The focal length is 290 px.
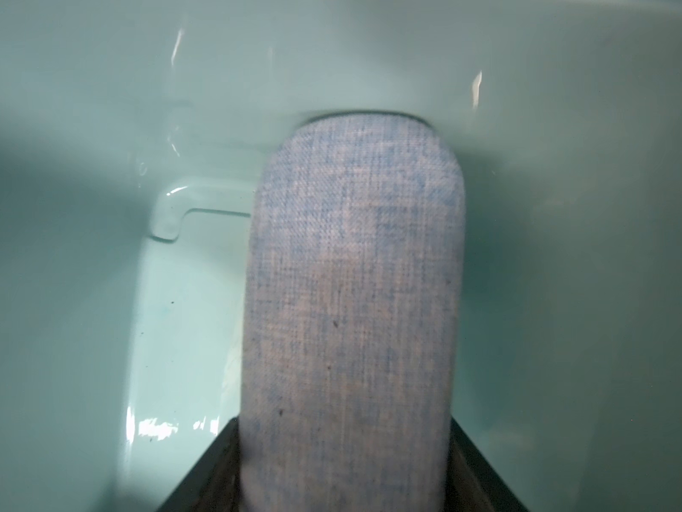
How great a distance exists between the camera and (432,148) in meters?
0.067

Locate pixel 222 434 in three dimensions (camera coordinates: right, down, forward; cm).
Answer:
(-3.5, 4.9, 8.1)

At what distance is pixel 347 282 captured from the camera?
70 mm

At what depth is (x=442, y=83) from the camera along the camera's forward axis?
0.067 meters

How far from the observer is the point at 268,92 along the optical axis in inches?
2.84

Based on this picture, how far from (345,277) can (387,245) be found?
12 millimetres

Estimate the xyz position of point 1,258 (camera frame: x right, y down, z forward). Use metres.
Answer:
(-0.116, 0.001, 0.095)

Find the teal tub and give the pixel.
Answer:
[62, 111]

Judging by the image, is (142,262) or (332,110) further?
(142,262)

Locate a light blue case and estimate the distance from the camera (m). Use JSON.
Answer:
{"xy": [354, 274], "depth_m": 0.069}

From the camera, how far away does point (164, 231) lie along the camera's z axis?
16.3cm

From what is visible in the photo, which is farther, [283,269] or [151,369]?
[151,369]

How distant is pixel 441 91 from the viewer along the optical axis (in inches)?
2.69

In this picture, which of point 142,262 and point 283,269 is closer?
point 283,269

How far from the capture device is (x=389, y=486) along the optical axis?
6.9cm

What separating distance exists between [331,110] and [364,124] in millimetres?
11

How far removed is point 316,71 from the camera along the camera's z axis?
0.221 ft

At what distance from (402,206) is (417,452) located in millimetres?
56
